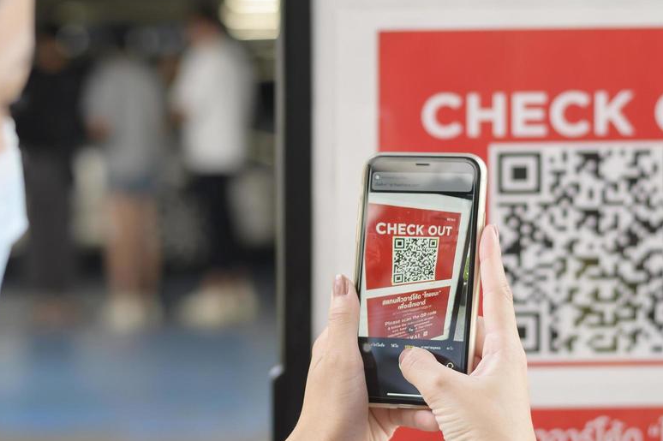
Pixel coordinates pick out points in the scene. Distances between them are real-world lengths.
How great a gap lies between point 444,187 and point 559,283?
21 centimetres

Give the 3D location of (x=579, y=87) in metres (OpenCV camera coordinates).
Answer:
(0.24, -0.13, 1.18)

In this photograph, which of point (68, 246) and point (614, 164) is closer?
point (614, 164)

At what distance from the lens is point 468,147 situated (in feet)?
3.84

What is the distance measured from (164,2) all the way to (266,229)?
3.21 metres

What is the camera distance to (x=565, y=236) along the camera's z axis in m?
1.18

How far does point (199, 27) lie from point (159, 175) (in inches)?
38.5

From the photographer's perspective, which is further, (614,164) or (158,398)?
(158,398)

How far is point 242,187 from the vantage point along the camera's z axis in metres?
9.66

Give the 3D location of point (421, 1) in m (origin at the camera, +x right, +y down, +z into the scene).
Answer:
(0.09, -0.21, 1.16)

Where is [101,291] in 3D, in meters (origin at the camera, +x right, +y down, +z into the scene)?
(-1.73, 0.54, 8.99)

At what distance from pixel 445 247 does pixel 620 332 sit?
0.26 metres

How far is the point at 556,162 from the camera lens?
1.18 meters

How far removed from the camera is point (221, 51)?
7320 mm

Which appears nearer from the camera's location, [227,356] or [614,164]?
[614,164]

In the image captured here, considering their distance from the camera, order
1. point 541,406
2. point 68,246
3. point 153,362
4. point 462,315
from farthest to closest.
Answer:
point 68,246 > point 153,362 > point 541,406 > point 462,315

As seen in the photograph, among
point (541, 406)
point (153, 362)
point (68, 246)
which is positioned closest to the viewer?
point (541, 406)

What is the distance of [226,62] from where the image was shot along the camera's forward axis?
7350 mm

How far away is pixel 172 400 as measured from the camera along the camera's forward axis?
5512 mm

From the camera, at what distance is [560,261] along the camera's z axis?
46.6 inches

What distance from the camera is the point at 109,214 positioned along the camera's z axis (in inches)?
307

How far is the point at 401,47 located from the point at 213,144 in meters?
6.35

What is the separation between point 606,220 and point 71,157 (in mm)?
7144
